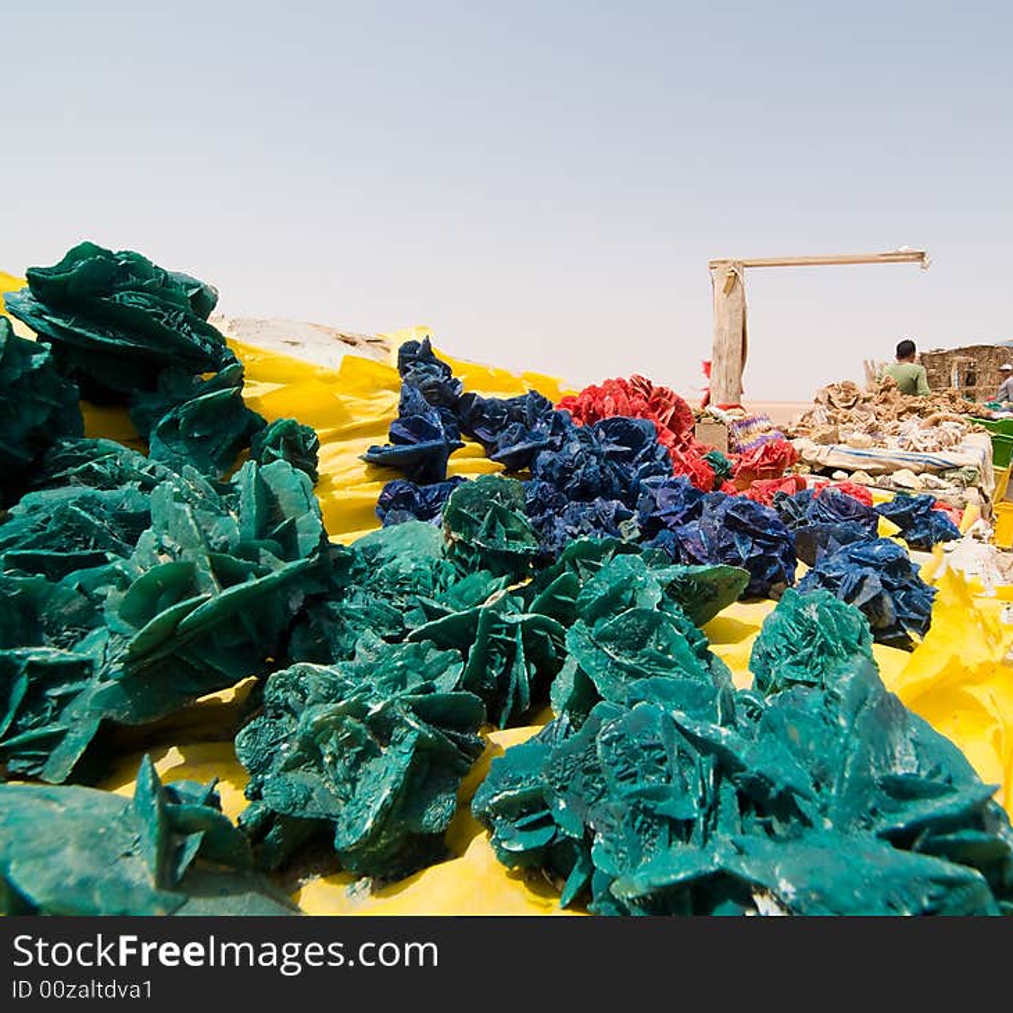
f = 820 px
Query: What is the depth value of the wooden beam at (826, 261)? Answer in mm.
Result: 4940 mm or so.
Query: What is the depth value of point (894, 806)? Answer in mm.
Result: 1071 mm or so.
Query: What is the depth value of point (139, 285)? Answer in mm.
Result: 1937 mm or so.
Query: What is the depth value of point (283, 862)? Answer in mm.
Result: 1251 mm or so.
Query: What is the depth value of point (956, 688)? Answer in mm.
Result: 1403 mm or so.
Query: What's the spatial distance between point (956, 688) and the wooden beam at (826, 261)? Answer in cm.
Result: Roughly 403.3 cm.
